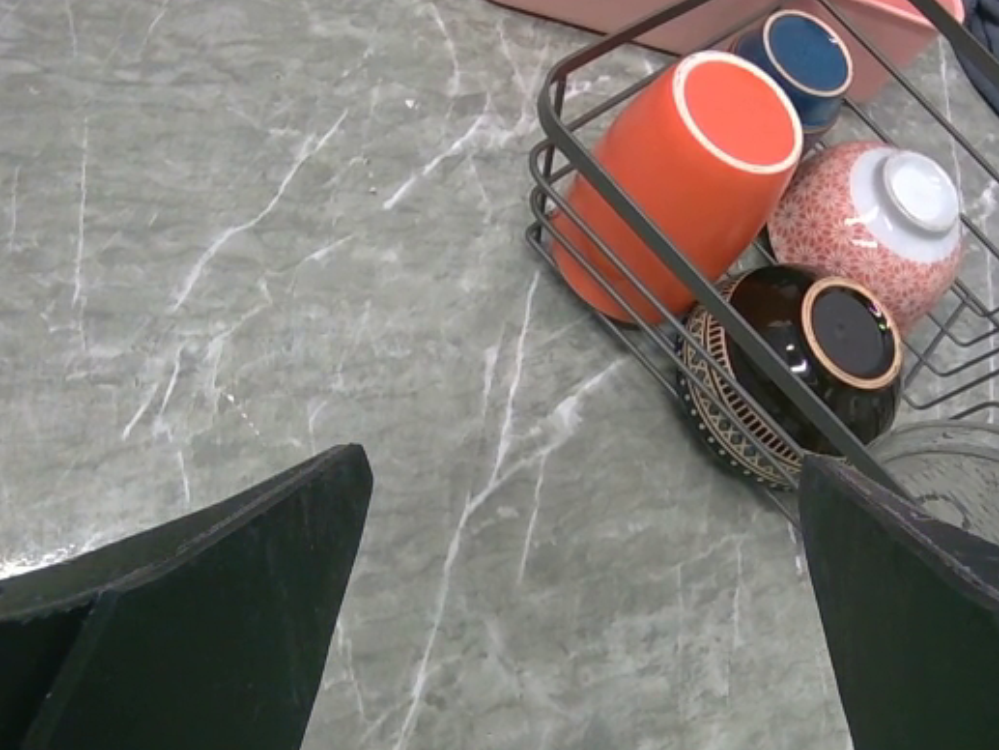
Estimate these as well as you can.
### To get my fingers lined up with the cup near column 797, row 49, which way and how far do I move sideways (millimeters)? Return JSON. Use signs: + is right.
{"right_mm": 90}

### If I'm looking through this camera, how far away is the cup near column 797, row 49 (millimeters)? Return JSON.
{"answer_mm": 354}

